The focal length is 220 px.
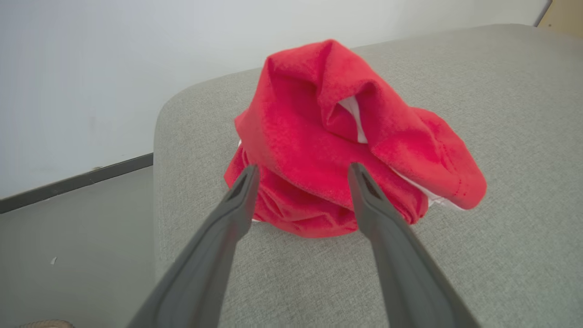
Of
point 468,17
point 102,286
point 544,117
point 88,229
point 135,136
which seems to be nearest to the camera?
point 544,117

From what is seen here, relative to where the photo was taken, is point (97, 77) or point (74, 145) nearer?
point (97, 77)

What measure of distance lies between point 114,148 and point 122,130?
76mm

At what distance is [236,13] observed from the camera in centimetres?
53.6

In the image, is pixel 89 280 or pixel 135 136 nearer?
pixel 89 280

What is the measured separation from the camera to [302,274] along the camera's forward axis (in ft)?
0.525

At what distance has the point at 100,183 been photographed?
63.9 cm

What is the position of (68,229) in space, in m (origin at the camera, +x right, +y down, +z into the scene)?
(-0.571, 0.176, 0.548)

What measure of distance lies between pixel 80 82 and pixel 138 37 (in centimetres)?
18.1

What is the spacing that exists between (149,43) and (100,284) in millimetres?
552

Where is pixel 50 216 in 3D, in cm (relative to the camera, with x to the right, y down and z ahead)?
(-65.1, 14.9, 57.4)

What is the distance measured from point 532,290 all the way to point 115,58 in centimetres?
76.0

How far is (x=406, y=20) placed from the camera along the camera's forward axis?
71.9 centimetres

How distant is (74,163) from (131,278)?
42.7cm

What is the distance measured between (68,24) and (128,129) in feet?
0.922

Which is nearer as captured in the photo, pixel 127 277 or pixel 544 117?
pixel 544 117

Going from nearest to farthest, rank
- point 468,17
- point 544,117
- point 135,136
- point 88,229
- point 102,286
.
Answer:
point 544,117
point 102,286
point 88,229
point 135,136
point 468,17

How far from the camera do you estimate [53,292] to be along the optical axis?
0.455 metres

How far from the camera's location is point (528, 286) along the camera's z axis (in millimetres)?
153

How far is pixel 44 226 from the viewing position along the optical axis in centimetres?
55.3

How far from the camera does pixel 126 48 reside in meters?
0.501

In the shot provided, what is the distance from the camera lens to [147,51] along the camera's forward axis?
52.3 cm

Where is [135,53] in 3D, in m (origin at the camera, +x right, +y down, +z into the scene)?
(-0.367, -0.252, 0.517)
